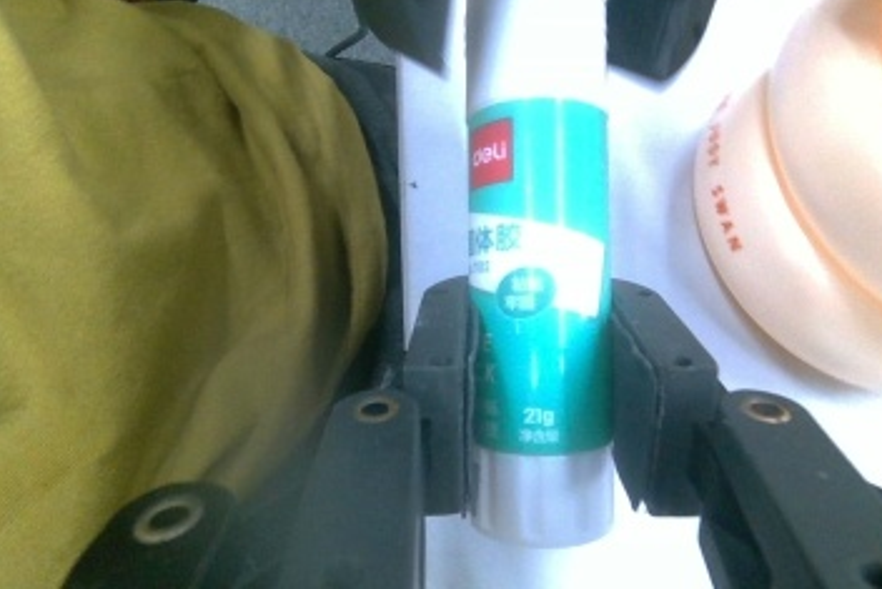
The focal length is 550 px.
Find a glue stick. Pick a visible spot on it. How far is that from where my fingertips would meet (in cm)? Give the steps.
Where the fingertips would meet: at (530, 319), depth ~ 11.2 cm
Glue stick: at (534, 26), depth ~ 7.9 cm
Forward = object depth - fingertip depth = 7.9 - 11.2 = -3.3 cm
Right of the fingertips ~ -0.2 cm
Down from the fingertips ~ -4.4 cm
Total distance = sqrt(forward**2 + right**2 + down**2) = sqrt((-3.3)**2 + (-0.2)**2 + (-4.4)**2) = 5.5 cm
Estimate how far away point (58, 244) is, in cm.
15.5
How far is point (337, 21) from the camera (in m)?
0.969
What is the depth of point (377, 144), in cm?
27.5
